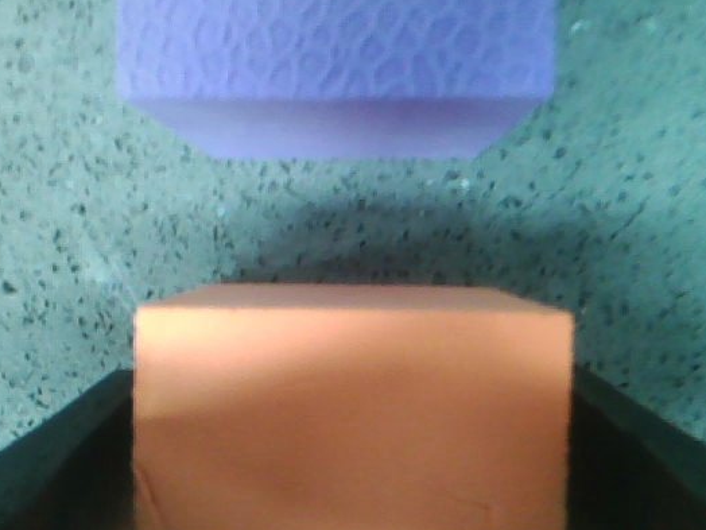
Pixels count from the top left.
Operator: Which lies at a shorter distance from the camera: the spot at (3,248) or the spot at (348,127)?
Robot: The spot at (348,127).
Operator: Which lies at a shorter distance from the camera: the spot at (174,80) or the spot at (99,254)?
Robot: The spot at (174,80).
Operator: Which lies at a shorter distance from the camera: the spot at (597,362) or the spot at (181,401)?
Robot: The spot at (181,401).
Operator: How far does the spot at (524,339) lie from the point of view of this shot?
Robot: 3.6 inches.
